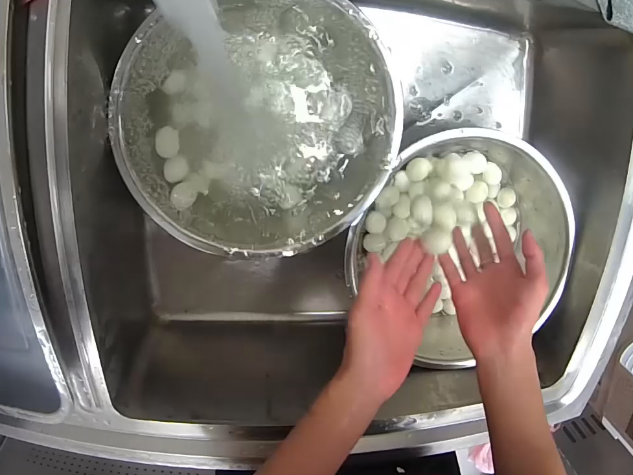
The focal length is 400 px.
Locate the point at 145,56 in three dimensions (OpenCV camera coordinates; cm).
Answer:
(-15.6, -16.6, 31.4)

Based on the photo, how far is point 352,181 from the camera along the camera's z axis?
0.385 m

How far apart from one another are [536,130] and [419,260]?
0.857 ft

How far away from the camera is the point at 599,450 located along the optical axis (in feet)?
4.102

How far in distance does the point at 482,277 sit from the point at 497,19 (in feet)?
1.080

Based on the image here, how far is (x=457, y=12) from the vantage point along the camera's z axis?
0.404 metres

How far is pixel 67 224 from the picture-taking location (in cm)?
25.2

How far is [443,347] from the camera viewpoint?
1.525ft

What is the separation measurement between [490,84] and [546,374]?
373mm

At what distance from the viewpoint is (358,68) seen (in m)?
0.342

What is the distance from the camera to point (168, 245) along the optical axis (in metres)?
0.440

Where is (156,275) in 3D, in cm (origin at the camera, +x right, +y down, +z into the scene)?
(-20.2, 4.9, 47.4)

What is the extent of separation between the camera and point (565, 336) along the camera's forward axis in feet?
1.352

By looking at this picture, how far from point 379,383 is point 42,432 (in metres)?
0.358

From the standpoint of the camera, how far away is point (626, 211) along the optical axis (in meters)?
0.325

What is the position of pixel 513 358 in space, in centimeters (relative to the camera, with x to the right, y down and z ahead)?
(16.6, 10.2, 29.4)
